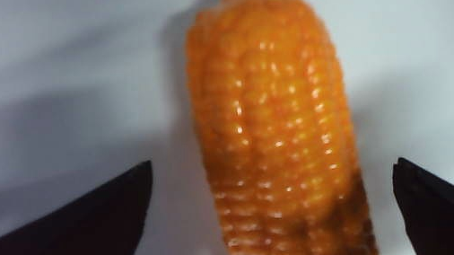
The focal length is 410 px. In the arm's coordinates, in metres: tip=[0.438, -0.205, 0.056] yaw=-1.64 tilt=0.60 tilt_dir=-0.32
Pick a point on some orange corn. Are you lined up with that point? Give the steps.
Orange corn: at (275, 172)
Spot straight below the gripper: (274, 173)
Gap right in the picture ≈ -0.002 m
Gap up in the picture ≈ 0.000 m
Picture right, in the arm's axes = (cos(yaw), sin(yaw)) = (cos(-1.64), sin(-1.64)) = (-0.069, -0.998)
Picture up, in the arm's axes = (-sin(yaw), cos(yaw)) = (0.998, -0.069)
Move = gap right × picture right + gap up × picture up = -0.002 × (-0.069, -0.998) + 0.000 × (0.998, -0.069) = (0.000, 0.002) m
Target = tip + move = (0.438, -0.205) + (0.000, 0.002) = (0.438, -0.203) m
Distance to move = √(0.000² + 0.002²) = 0.002 m
Lined up (within 0.02 m)? 0.002 < 0.02, so yes
